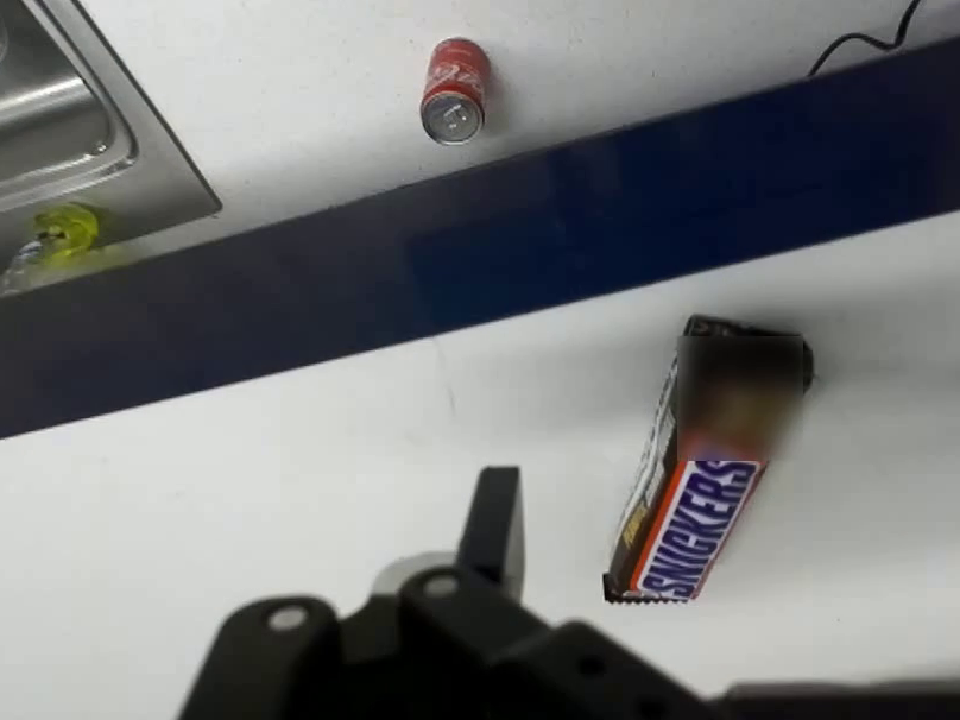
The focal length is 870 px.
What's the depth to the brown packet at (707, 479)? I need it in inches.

8.7 inches

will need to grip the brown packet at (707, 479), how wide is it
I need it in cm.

3.1 centimetres

